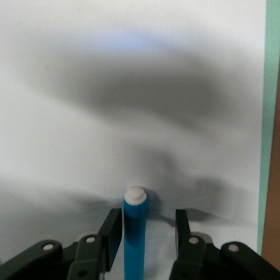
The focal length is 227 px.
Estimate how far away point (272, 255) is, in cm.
17.9
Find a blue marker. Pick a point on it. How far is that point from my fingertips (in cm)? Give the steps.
Where the fingertips would meet: at (149, 223), depth: about 16.4 cm
Blue marker: at (135, 234), depth: about 15.6 cm
Forward = object depth - fingertip depth = 15.6 - 16.4 = -0.8 cm
Right of the fingertips: about -1.0 cm
Down from the fingertips: about 0.5 cm
Distance = sqrt(forward^2 + right^2 + down^2) = sqrt((-0.8)^2 + (-1.0)^2 + 0.5^2) = 1.4 cm
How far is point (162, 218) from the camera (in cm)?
16.6
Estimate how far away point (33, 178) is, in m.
0.158
